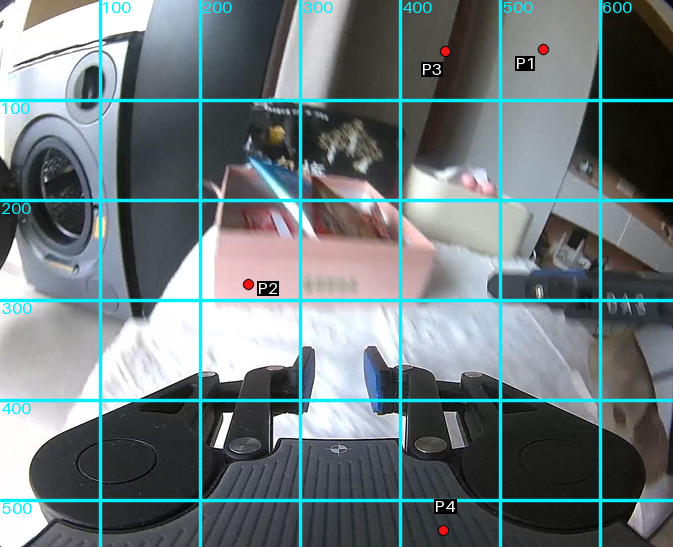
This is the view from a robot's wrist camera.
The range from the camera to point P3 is 28.2 inches.
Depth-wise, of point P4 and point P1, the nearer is point P4.
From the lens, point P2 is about 9.7 inches away.
